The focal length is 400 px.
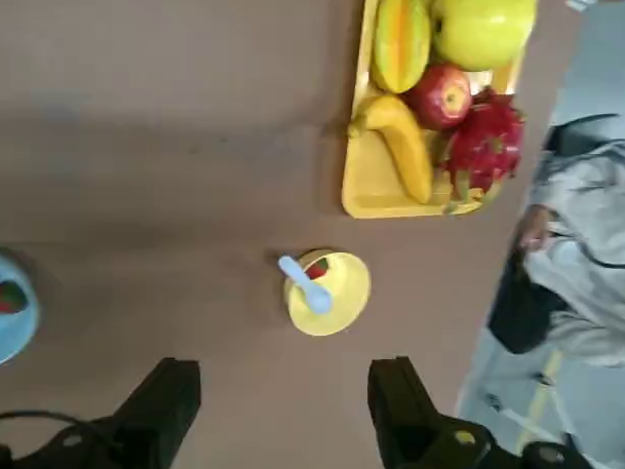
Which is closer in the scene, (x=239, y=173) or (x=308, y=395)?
(x=239, y=173)

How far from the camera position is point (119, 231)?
1.380ft

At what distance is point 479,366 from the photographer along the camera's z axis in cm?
225.5

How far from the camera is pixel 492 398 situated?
7.912ft

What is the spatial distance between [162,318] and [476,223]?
51.4 centimetres

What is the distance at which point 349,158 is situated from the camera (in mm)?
483

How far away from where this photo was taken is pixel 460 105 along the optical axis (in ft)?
1.558

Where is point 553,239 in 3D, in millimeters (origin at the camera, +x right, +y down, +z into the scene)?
(621, 13, 1013)

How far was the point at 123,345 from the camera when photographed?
46.4 cm

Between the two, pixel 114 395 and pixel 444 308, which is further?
pixel 444 308

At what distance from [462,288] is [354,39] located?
1.532 feet

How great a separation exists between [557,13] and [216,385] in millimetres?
735

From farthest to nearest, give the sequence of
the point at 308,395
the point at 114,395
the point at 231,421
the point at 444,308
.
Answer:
the point at 444,308 > the point at 308,395 > the point at 231,421 > the point at 114,395

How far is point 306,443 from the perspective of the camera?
0.666 meters

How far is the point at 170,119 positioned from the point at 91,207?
12.0 cm

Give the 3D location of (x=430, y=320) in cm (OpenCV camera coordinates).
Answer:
(21.1, 15.4, 70.5)

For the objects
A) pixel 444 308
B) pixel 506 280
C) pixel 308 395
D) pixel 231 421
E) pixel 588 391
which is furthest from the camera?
pixel 588 391

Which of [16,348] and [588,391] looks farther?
[588,391]

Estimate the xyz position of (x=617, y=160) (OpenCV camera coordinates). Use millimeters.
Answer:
(731, -177, 944)

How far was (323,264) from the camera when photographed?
51.7 centimetres

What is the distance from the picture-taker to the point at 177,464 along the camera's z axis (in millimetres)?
558

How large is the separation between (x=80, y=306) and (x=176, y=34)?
0.300m

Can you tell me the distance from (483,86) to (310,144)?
0.899 feet
